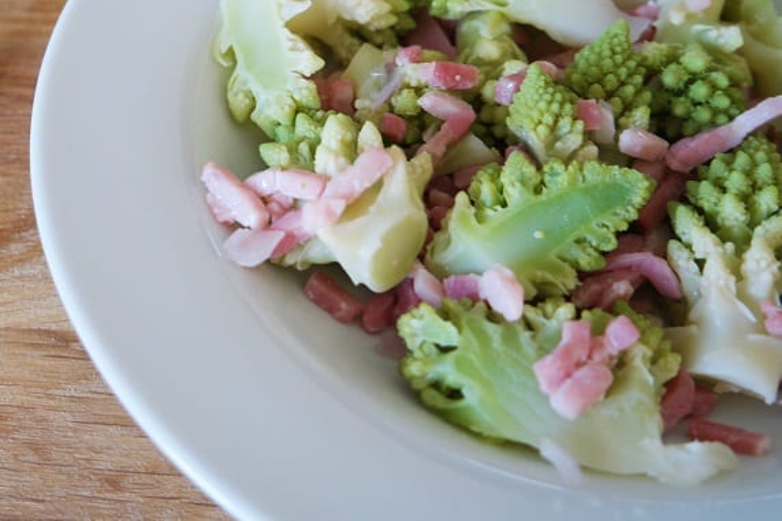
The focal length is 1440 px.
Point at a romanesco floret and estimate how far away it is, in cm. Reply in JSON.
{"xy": [516, 404], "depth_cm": 28.9}
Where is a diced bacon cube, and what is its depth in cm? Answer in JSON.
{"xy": [730, 436], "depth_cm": 30.1}
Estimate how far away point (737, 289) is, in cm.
31.1
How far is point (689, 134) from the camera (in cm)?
34.6
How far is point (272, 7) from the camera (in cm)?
34.4
